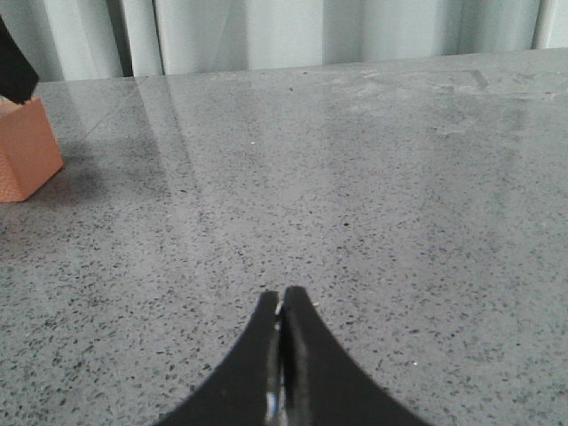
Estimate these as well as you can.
farther from camera (the point at column 456, row 376 vs the point at column 113, row 143)	point at column 113, row 143
farther from camera (the point at column 29, row 407 vs the point at column 523, row 42)	point at column 523, row 42
farther from camera (the point at column 51, row 324 vs the point at column 192, row 160)	point at column 192, row 160
